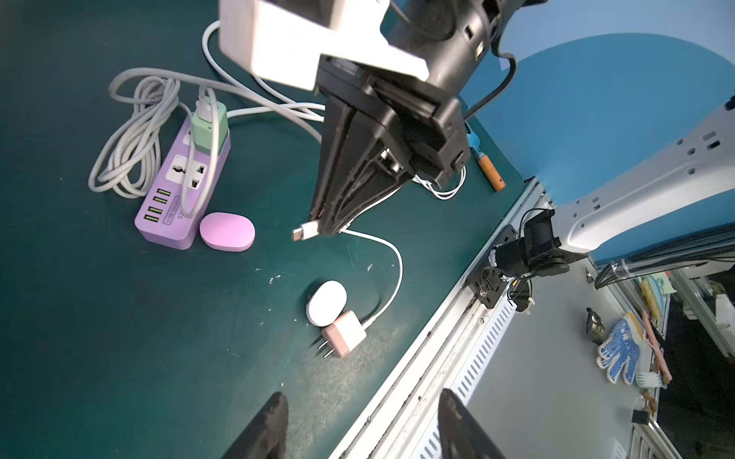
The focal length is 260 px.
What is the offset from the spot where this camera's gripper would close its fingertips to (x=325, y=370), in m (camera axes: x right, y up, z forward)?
(-0.047, -0.094, 0.234)

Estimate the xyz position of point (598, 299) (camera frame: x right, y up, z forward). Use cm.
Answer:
(59.4, -11.6, 64.6)

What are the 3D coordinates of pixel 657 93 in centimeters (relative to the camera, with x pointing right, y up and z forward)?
(53.4, 26.7, 46.7)

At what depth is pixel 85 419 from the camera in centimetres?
23.1

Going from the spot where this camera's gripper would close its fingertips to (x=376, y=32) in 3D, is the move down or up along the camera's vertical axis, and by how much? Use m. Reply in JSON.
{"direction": "up", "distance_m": 0.132}

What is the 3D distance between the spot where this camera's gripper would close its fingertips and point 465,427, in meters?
0.04

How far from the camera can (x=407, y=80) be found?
0.13m

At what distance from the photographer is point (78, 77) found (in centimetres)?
29.9

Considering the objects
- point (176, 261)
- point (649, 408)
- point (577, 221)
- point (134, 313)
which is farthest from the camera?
point (649, 408)

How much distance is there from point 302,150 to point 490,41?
11.63 inches

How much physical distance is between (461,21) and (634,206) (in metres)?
0.32

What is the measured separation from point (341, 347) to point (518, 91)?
2.131 feet

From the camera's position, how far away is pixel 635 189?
30.7 centimetres

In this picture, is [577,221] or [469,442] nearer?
[469,442]

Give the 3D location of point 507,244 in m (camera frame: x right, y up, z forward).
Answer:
(0.268, 0.008, 0.476)

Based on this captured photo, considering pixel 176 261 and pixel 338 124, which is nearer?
pixel 338 124

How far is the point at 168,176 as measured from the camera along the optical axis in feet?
0.94

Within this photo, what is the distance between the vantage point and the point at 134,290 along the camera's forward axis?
0.885 ft

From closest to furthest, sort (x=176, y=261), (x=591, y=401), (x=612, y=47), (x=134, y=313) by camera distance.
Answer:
(x=134, y=313)
(x=176, y=261)
(x=612, y=47)
(x=591, y=401)

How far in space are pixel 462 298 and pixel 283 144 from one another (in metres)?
0.38

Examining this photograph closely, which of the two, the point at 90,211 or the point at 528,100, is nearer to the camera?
the point at 90,211

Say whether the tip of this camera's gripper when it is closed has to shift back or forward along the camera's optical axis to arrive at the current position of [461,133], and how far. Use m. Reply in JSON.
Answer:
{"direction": "forward", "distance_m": 0.051}

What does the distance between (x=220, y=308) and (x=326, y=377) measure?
15.1cm

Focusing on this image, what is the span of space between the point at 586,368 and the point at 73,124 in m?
0.93

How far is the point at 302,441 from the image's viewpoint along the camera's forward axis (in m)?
0.30

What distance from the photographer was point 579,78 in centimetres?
51.9

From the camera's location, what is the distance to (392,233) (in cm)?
43.0
